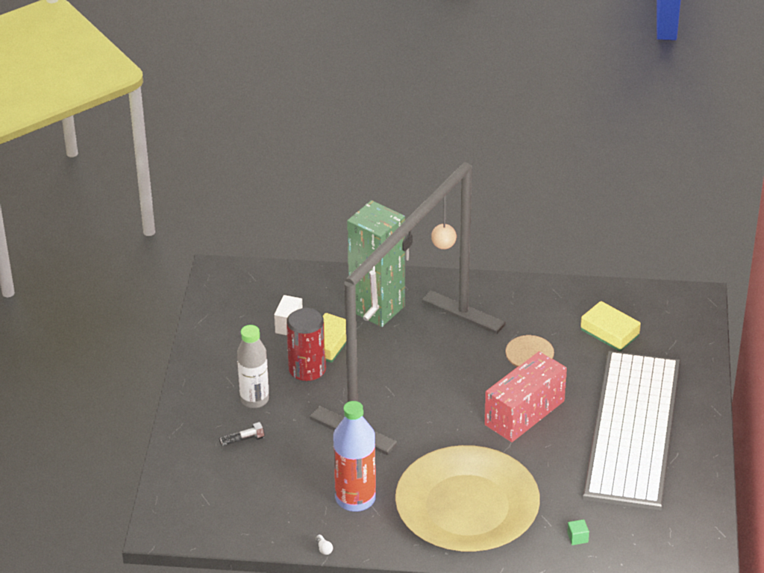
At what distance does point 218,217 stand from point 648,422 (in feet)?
5.861

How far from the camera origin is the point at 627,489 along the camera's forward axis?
354.8 cm

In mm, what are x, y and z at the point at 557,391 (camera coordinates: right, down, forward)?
(304, 181, 3695)

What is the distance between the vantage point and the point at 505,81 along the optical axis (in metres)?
5.595

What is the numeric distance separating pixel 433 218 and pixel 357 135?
0.382 m

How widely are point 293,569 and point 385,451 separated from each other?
0.934 feet

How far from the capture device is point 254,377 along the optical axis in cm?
367.7

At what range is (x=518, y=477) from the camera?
3.573 metres

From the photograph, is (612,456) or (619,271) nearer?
(612,456)

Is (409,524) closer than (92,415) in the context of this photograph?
Yes

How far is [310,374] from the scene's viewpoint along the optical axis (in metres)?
3.758

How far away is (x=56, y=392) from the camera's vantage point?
4.730 m

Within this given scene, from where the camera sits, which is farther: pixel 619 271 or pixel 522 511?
pixel 619 271

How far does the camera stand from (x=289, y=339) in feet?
12.219

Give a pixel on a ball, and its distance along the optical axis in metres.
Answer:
(443,236), 3.683 metres

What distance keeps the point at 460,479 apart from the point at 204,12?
257.9cm

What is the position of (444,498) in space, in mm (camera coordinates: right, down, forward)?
(104, 353, 3554)

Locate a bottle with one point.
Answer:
(354, 460)

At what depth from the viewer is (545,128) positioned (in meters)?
5.441
